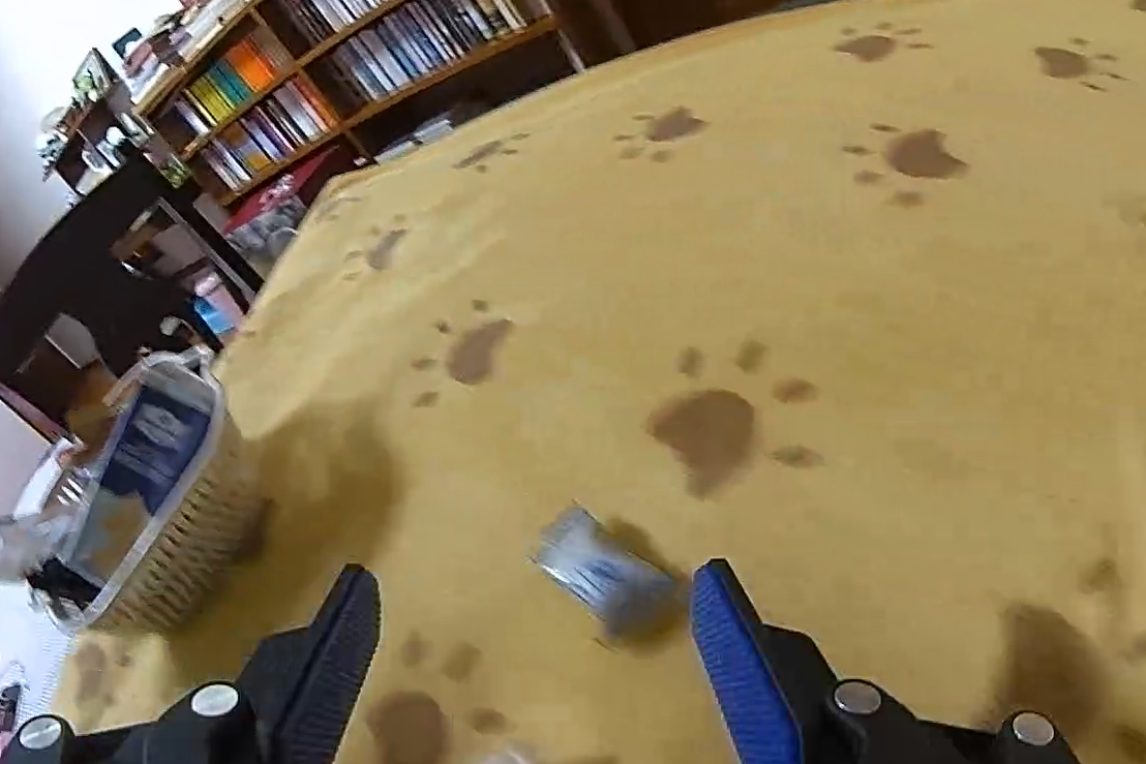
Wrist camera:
1. Seen from the camera, which is farther off, the small blue-grey packet located at x=602, y=572 or the blue box located at x=157, y=442?
1: the blue box 2: the small blue-grey packet
1
2. Could you estimate how far the yellow paw-print cloth located at x=902, y=308 is from the camera?
1: 8 in 2: 6 in 3: 12 in 4: 4 in
1
3. How far do you reckon the white plastic basket located at x=199, y=546 is from the small blue-grey packet located at x=602, y=572?
1: 26 in 2: 15 in 3: 8 in 4: 5 in
3
